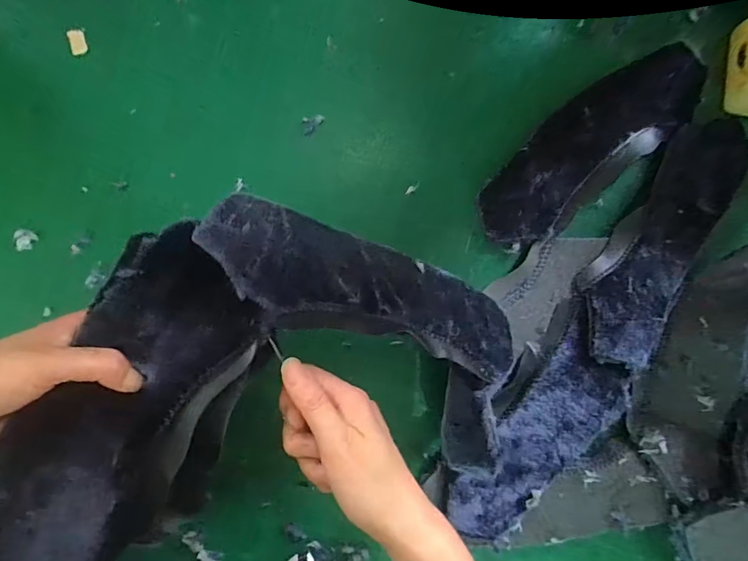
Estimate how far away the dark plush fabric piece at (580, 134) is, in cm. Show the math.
Endpoints: (485, 234), (694, 54)
True size ≈ 28.9 cm
Size in the image = √((694 - 485)² + (234 - 54)²) = 276 px
Focal length ≈ 460 px
Depth = focal length · true size / size in the image = 460 · 28.9 / 276 = 48.2 cm
